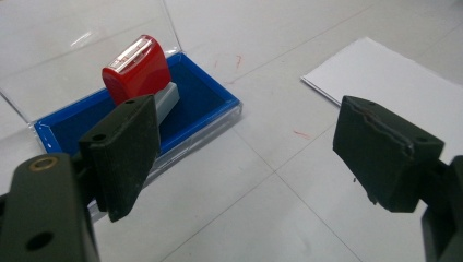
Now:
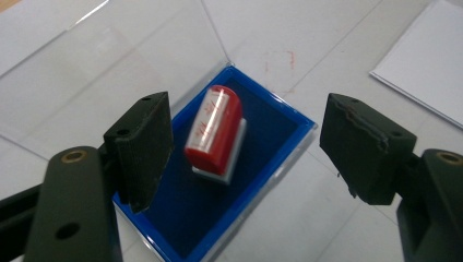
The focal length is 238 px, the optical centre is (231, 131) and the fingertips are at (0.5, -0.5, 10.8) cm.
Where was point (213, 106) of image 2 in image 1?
[133, 43]
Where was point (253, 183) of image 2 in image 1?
[170, 138]
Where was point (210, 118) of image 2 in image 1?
[127, 49]
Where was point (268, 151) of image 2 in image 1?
[192, 117]
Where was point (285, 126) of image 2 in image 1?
[214, 100]
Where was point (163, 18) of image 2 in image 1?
[141, 20]
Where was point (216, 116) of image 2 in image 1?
[134, 51]
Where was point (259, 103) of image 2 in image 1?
[198, 83]
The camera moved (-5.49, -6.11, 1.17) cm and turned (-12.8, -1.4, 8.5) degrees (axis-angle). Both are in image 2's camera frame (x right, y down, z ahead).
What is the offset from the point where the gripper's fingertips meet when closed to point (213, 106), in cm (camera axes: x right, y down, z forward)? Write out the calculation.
Same point in image 1: (133, 43)
Lens distortion: small
With the camera's turn undone = (133, 43) rotated by (12.8, 1.4, -8.5) degrees = (112, -5)
Parallax in y = -5 − 106 = -111 px
Pixels from centre = -5 − 131 = -136 px
Depth = (focal length × move down − pixels from centre × move ahead) ÷ parallax = (238 × (-6.11) − (-136) × 1.17) ÷ (-111) = (-1454.18 − (-159.12)) ÷ (-111) = -1295.06 ÷ (-111) = 11.7 cm
Right of the camera = (x − centre x) × depth ÷ focal length = (213 − 231) × 11.7 ÷ 238 = -0.9 cm
Down from the camera = (y − centre y) × depth ÷ focal length = (106 − 131) × 11.7 ÷ 238 = -1.2 cm
Offset = (right, down, depth) − fingertips = (-0.9, -1.2, 11.7) − (0.5, -0.5, 10.8) = (-1.4, -0.7, 0.9) cm
Between the fingers? maybe
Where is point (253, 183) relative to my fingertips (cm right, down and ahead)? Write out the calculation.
Same point in image 1: (170, 138)
Lens distortion: small
With the camera's turn undone = (170, 138) rotated by (12.8, 1.4, -8.5) degrees = (173, 93)
Parallax in y = 93 − 183 = -90 px
Pixels from centre = 93 − 131 = -38 px
Depth = (focal length × move down − pixels from centre × move ahead) ÷ parallax = (238 × (-6.11) − (-38) × 1.17) ÷ (-90) = (-1454.18 − (-44.46)) ÷ (-90) = -1409.72 ÷ (-90) = 15.7 cm
Right of the camera = (x − centre x) × depth ÷ focal length = (253 − 231) × 15.7 ÷ 238 = 1.5 cm
Down from the camera = (y − centre y) × depth ÷ focal length = (183 − 131) × 15.7 ÷ 238 = 3.4 cm
Offset = (right, down, depth) − fingertips = (1.5, 3.4, 15.7) − (0.5, -0.5, 10.8) = (1.0, 3.9, 4.9) cm
Between the fingers? no
